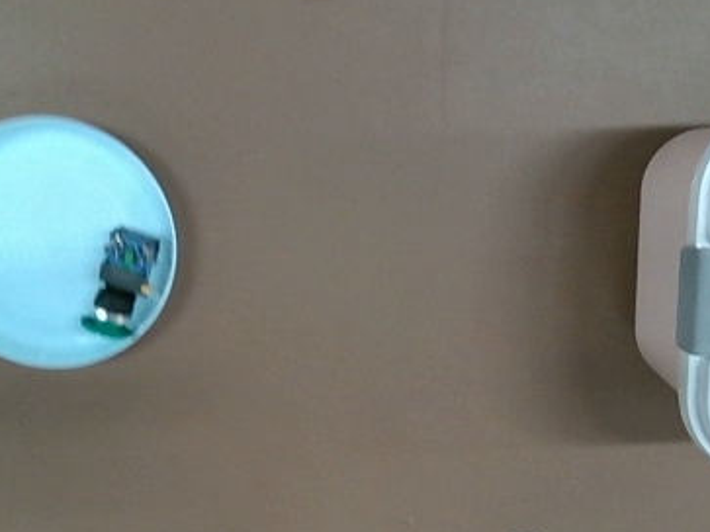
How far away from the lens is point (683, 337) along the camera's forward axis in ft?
1.499

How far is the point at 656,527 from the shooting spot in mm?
646

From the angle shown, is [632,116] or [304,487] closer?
[632,116]

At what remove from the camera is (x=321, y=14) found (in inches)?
21.62

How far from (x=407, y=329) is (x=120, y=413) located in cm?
23.6

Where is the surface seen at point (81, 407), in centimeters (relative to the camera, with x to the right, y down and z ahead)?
(-21.6, 11.2, 59.0)

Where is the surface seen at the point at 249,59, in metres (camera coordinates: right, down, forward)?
(-0.077, -0.151, 0.551)

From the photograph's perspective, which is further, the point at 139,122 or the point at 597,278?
the point at 597,278

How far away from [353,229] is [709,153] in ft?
0.825

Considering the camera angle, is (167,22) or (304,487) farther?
(304,487)

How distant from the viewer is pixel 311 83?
55.8 centimetres

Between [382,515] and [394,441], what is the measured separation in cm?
6.6

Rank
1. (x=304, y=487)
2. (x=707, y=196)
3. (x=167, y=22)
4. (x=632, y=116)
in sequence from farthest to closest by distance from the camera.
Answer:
(x=304, y=487)
(x=632, y=116)
(x=167, y=22)
(x=707, y=196)

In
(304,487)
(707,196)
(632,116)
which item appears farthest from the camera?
(304,487)

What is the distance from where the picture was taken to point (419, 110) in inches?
22.32

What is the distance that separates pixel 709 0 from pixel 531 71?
0.142 metres

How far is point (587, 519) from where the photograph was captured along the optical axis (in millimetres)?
640

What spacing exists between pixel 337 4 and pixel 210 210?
0.177 m

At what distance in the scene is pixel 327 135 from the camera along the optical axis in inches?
22.27

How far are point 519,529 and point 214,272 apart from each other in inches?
13.06

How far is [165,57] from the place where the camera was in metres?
0.547

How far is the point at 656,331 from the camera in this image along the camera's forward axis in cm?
54.5

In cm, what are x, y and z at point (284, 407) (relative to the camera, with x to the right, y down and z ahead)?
(-5.6, 11.3, 60.3)
